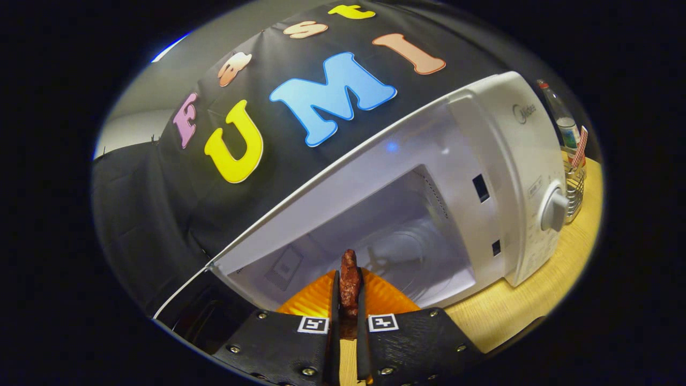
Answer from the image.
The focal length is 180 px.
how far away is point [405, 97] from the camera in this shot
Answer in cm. 43.1
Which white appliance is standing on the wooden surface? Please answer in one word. Microwave
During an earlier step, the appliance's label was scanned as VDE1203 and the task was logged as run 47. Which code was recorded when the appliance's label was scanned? VDE1203
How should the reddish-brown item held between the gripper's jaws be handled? Gently, without squeezing it hard
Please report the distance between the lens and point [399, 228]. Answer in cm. 33.5
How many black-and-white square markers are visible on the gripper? There are two black-and-white square markers on the gripper.
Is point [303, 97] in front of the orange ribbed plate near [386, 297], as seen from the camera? Nope.
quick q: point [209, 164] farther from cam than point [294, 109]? Yep.
